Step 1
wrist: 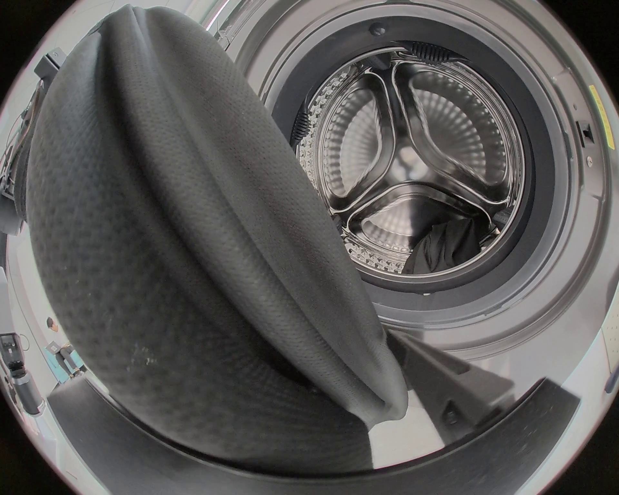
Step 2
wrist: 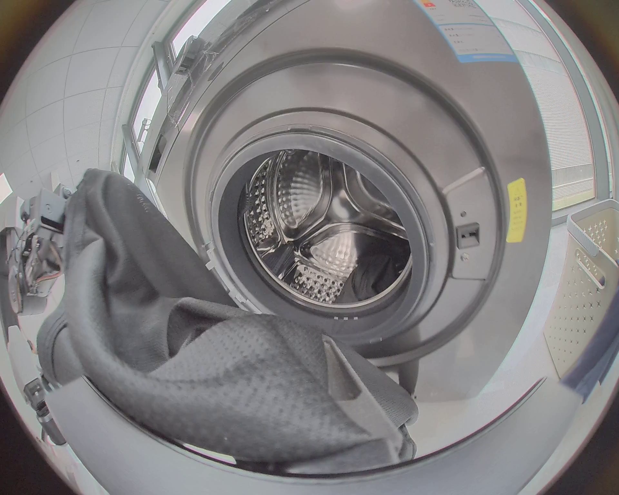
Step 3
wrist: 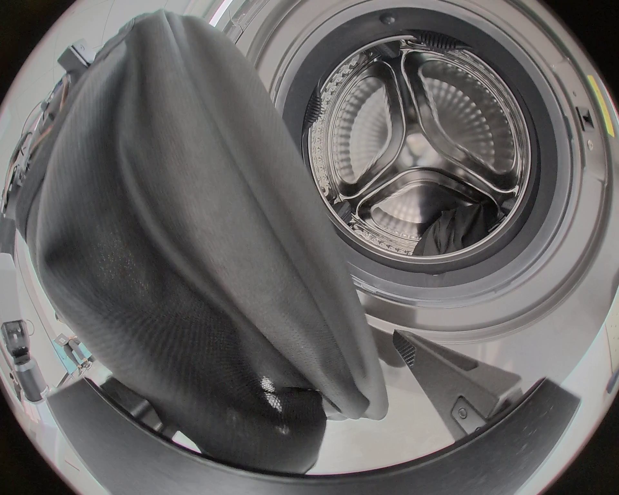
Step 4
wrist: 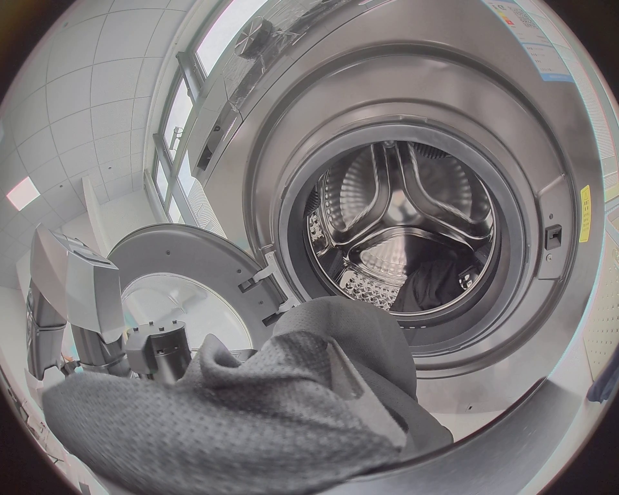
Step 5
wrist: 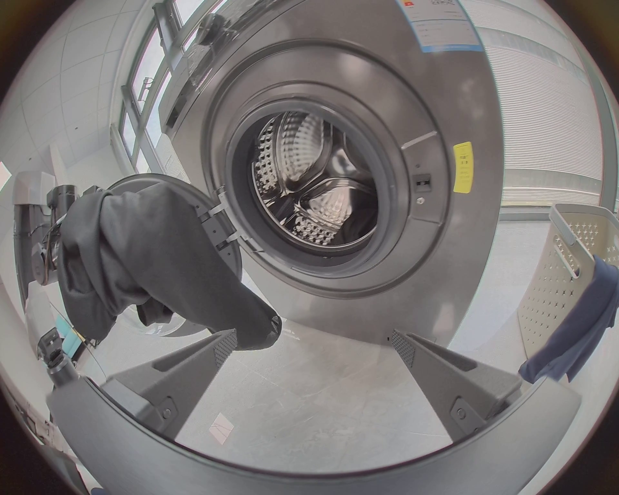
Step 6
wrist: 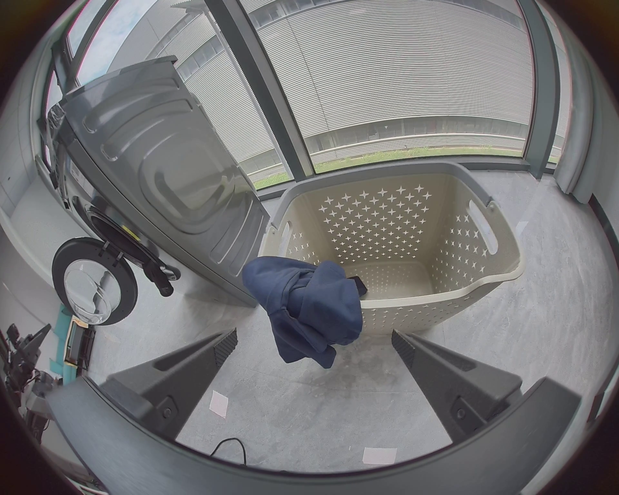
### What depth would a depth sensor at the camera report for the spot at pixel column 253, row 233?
61.5 centimetres

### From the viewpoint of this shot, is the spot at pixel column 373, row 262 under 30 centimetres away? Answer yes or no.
no

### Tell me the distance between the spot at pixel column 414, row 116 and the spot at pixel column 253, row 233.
94.6 centimetres

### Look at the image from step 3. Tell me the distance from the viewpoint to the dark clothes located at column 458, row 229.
23.2 centimetres

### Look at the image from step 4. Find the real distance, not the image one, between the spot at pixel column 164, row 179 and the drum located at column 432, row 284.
336.3 centimetres

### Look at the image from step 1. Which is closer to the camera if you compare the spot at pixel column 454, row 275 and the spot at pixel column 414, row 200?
the spot at pixel column 454, row 275

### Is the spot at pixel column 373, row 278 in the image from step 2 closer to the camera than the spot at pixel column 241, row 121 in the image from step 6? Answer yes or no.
yes

